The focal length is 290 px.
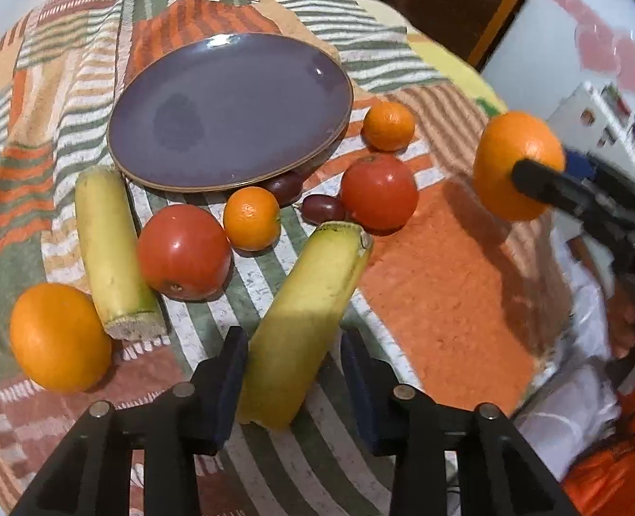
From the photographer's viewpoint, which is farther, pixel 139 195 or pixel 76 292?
pixel 139 195

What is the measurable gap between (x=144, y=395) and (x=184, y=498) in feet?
0.368

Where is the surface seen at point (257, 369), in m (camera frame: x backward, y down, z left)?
(-0.106, 0.044, 0.023)

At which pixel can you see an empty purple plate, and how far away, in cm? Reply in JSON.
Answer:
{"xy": [228, 108], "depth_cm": 19.6}

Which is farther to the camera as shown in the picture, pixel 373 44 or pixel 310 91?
pixel 373 44

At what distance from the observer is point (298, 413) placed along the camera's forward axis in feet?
0.407

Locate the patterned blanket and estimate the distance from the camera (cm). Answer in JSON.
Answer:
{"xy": [438, 288], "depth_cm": 15.4}

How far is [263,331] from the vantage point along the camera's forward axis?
120 millimetres

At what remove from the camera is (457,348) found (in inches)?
5.57

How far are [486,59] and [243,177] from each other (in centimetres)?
136.2

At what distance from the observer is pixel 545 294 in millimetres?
185

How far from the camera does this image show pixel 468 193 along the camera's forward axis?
0.195 metres

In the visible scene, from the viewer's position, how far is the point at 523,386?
15.3 cm

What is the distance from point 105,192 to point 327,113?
0.157 m

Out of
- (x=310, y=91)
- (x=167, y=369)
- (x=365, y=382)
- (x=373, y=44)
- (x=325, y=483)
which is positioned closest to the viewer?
(x=365, y=382)

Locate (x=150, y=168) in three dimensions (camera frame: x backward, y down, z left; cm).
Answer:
(-16.3, -6.0, 10.9)

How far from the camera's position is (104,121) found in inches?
7.21

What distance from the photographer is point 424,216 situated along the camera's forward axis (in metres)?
0.182

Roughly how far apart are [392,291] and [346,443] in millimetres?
82
